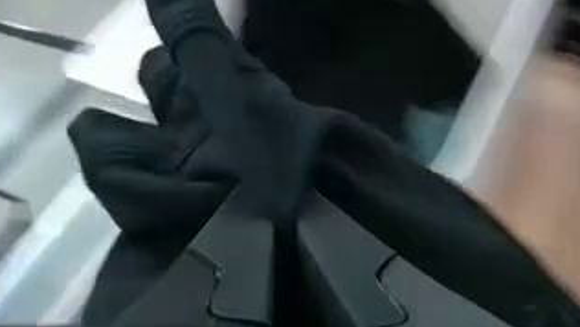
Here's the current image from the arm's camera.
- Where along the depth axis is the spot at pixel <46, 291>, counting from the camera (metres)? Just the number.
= 0.462
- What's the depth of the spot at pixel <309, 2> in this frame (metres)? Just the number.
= 0.504
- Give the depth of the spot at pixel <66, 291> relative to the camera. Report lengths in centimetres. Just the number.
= 48.4
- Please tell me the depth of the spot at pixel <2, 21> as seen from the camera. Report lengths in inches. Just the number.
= 97.8
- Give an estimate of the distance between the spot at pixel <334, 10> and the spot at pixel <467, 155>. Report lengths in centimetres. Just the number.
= 19.4
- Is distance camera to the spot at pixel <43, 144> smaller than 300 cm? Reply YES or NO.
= YES
